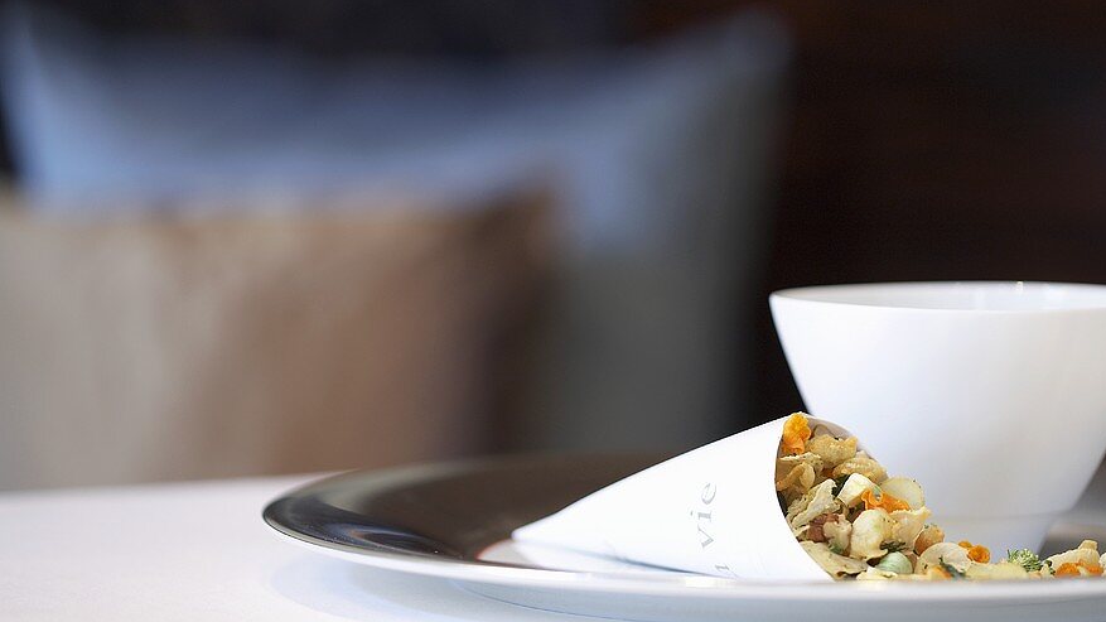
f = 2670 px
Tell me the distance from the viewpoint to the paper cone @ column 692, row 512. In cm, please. 70.5
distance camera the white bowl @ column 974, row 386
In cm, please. 73.4
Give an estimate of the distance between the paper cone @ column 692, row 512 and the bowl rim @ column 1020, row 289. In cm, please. 18.1
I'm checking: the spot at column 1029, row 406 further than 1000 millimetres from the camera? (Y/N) N
